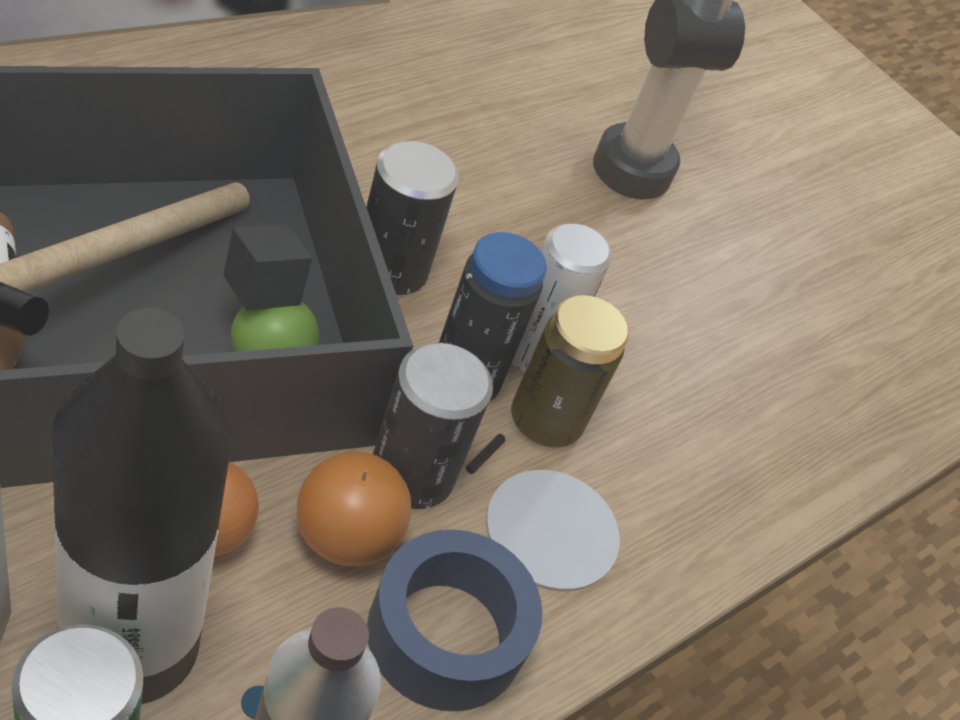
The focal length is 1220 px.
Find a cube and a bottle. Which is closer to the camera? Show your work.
Cube: pixel (267, 266), depth: about 87.3 cm
Bottle: pixel (323, 672), depth: about 63.8 cm
Depths: 63.8 < 87.3
Closer to the camera: bottle
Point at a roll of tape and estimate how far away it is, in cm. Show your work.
Location: (475, 577)
Opposite edges: (413, 700), (493, 540)
Apparent size = sqrt((493 - 413)^2 + (700 - 540)^2) = 179 px
Actual size: about 12.0 cm
Depth = focal length * actual size / apparent size = 1220 * 12.0 / 179 = 81.8 cm
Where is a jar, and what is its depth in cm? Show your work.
Location: (496, 301)
Opposite edges: (454, 297), (526, 327)
Apparent size = sqrt((526 - 454)^2 + (327 - 297)^2) = 78 px
Actual size: about 5.8 cm
Depth = focal length * actual size / apparent size = 1220 * 5.8 / 78 = 90.7 cm
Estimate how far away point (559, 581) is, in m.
0.894
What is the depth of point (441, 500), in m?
0.908
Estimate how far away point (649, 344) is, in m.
1.077
